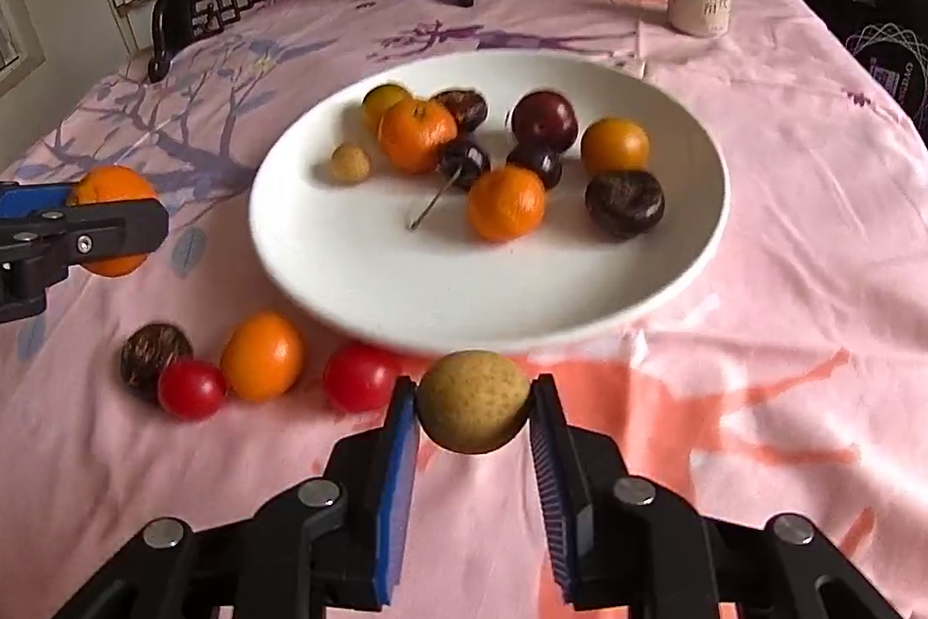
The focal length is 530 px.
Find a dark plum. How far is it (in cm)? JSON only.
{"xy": [626, 203], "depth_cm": 24.8}
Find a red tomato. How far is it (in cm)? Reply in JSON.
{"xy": [358, 378], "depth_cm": 19.7}
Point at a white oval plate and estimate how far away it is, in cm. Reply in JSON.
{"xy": [430, 292], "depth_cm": 24.6}
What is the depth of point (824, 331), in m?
0.209
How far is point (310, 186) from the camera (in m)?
0.301
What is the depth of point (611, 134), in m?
0.274
